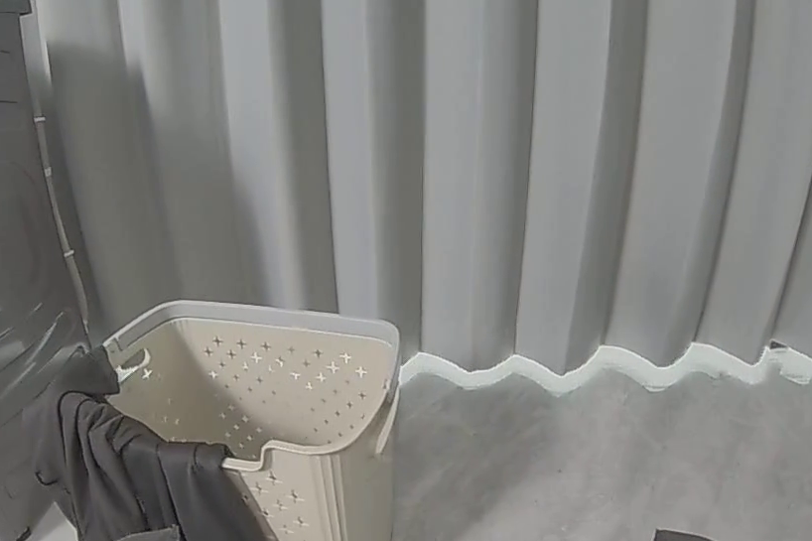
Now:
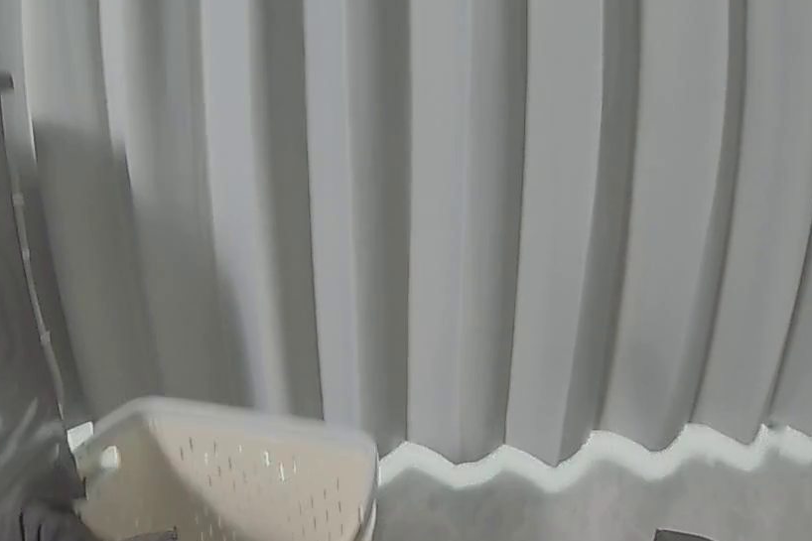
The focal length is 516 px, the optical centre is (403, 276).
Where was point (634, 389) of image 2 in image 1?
[639, 309]
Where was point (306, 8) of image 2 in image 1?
out of view
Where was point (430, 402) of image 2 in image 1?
[443, 313]
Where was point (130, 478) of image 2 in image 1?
[159, 377]
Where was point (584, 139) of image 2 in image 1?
[592, 50]
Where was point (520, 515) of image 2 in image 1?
[531, 416]
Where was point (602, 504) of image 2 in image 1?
[609, 408]
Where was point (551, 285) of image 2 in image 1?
[560, 193]
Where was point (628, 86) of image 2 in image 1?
[636, 0]
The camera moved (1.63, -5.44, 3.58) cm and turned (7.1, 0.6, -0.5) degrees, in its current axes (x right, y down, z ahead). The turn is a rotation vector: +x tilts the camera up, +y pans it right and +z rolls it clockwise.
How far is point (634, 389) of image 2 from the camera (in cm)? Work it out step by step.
In image 1: (639, 309)
Lens distortion: too large to triangulate
Estimated depth ≈ 104.9 cm
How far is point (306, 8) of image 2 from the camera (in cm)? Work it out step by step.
In image 1: out of view, so can't triangulate
Estimated depth ≈ 85.0 cm
